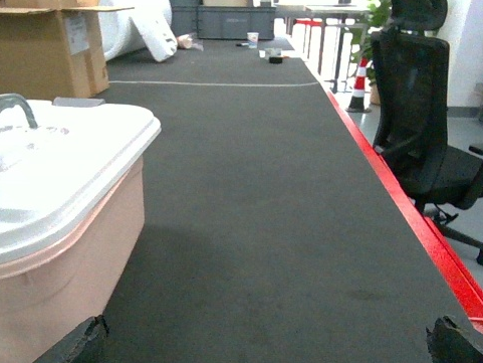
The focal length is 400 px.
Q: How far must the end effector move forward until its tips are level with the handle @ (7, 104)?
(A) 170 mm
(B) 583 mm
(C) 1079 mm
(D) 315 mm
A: (D) 315 mm
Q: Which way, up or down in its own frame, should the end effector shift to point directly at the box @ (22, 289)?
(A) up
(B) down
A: (B) down
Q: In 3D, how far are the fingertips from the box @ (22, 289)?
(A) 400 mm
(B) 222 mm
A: (B) 222 mm
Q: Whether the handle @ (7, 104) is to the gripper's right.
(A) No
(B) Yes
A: (A) No
